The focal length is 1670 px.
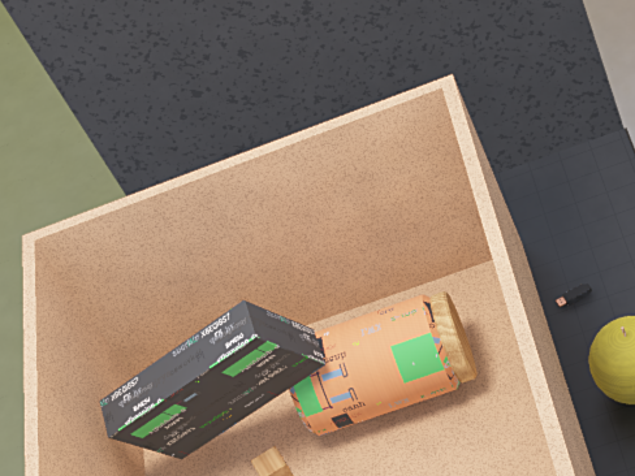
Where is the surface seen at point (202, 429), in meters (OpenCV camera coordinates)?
(-0.099, 0.166, 1.442)

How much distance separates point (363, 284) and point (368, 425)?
145 millimetres

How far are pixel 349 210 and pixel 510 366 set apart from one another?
196 mm

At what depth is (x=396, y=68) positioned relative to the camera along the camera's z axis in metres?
1.91

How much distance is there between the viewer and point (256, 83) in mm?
1897

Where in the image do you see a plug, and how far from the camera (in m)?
(574, 294), 1.483 m

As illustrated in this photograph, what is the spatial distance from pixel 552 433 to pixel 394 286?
0.44 metres

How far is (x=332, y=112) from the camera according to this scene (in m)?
1.94

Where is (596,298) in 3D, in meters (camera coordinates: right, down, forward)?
(0.246, 0.053, 1.480)

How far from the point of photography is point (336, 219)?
4.878 feet

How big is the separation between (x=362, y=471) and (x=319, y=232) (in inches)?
8.51

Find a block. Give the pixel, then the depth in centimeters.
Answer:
(272, 470), 144.5 centimeters

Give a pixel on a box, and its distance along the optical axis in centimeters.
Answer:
[212,381], 137.9 centimeters

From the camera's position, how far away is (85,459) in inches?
54.51

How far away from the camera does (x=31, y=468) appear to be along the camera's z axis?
1.28m

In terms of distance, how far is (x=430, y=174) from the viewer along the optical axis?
1465mm

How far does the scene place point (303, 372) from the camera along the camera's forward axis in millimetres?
1409
